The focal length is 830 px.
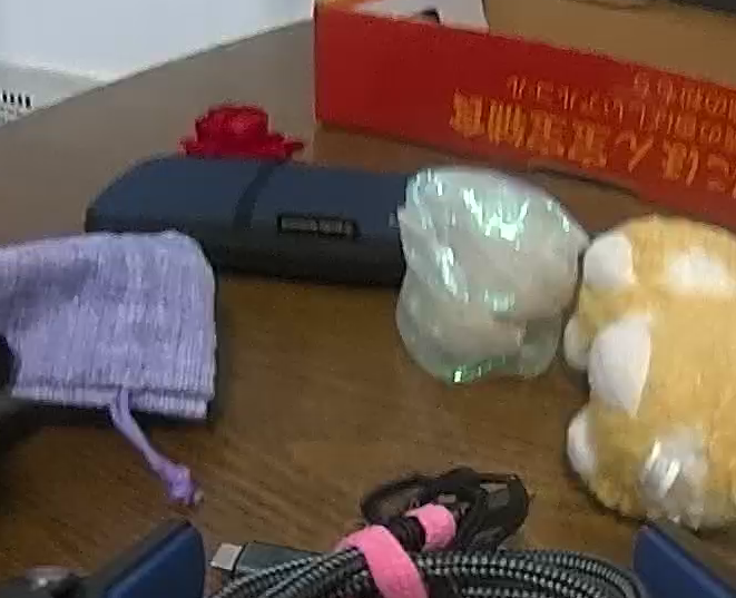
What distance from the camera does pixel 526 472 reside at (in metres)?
0.228

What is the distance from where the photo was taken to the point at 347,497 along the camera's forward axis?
219 mm

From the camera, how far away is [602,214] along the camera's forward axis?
38.3cm

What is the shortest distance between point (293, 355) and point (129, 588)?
0.169 m

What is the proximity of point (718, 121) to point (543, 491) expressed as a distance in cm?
22.1

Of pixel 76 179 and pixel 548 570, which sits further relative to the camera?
pixel 76 179

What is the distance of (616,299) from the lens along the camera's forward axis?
225 millimetres

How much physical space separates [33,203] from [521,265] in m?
0.255

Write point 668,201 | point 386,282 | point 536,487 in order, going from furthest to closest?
point 668,201 > point 386,282 > point 536,487

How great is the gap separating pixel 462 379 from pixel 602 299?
0.055m

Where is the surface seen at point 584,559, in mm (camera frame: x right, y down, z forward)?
(39, 48, 144)

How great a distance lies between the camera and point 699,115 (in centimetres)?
35.8

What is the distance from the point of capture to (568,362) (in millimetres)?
272

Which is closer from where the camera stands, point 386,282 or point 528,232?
point 528,232

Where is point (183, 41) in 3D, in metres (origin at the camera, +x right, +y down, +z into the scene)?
(-0.235, -0.324, 0.994)

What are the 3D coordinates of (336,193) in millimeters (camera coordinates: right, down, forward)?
(-12, -40, 315)

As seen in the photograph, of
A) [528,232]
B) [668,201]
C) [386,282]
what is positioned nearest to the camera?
[528,232]

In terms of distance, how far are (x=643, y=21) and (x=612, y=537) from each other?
1.518 feet

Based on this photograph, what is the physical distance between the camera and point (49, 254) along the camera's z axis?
220 mm

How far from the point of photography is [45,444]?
0.764 ft

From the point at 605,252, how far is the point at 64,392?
0.524 feet

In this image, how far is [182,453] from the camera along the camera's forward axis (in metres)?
0.233

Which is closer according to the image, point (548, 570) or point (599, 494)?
point (548, 570)
